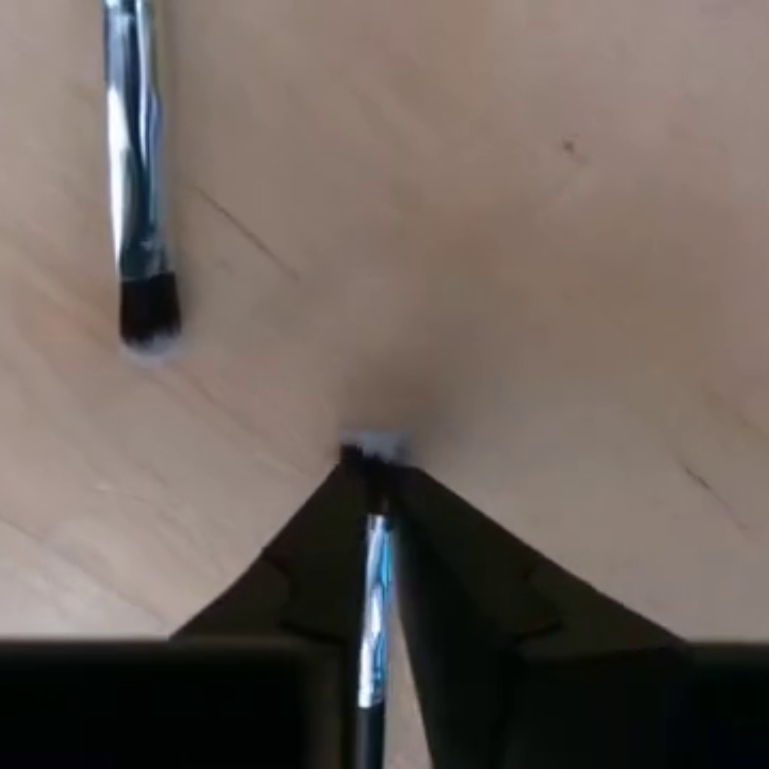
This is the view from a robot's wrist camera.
In the gripper's frame of reference, is the brush seen at 148,295 up or down from the jaws' axis, and how much? In cm, please. Format: JSON Use signs: + is up. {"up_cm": 3.2}
How far does the brush seen at 148,295 sit to either side of the jaws? In cm, please. Format: JSON Count left as positive. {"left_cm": 3.5}
